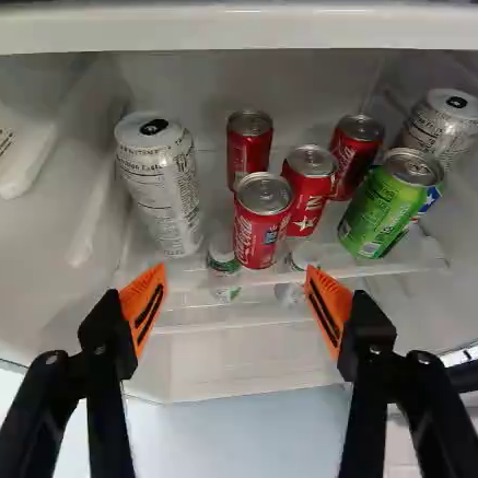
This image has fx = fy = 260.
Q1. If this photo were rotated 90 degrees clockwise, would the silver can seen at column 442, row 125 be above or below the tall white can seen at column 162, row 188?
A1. below

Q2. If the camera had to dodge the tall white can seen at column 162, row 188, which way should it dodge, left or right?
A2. right

